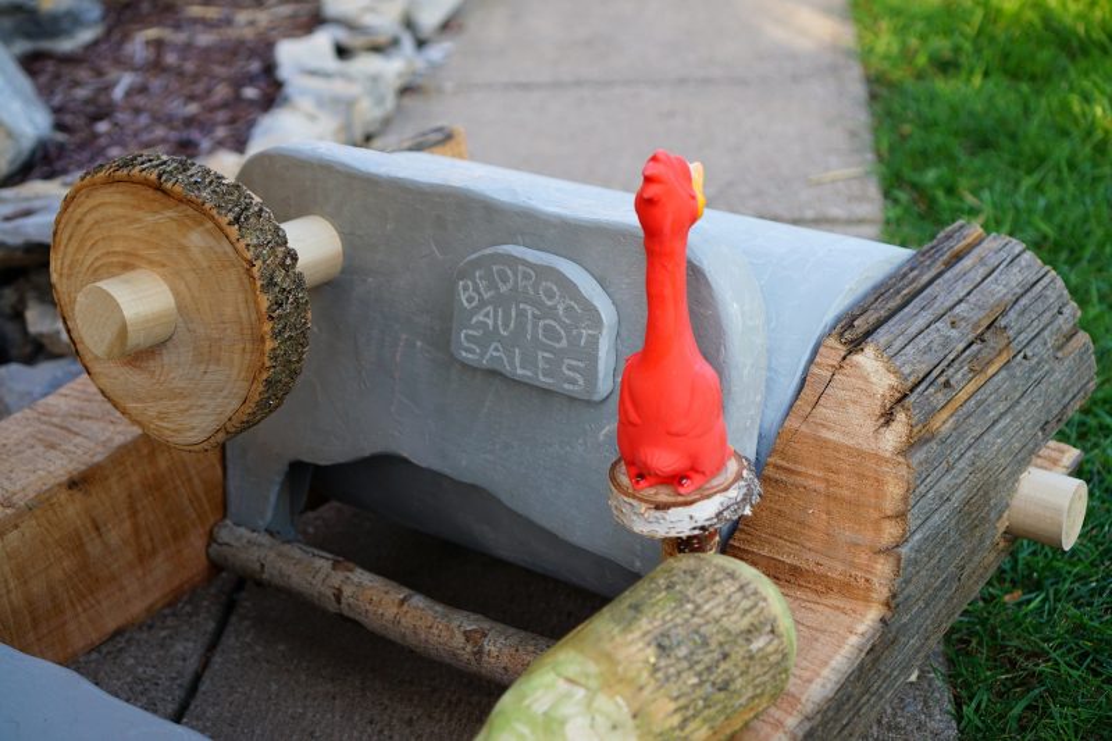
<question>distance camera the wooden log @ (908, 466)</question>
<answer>around 1.24 meters</answer>
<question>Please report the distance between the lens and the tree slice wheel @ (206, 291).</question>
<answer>around 1.25 meters</answer>
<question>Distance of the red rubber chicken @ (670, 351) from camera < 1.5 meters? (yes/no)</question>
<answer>yes</answer>
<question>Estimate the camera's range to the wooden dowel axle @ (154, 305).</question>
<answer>around 1.26 meters</answer>
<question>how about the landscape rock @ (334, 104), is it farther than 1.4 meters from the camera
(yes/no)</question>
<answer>yes</answer>
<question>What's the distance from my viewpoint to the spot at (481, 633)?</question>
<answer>around 1.41 meters</answer>
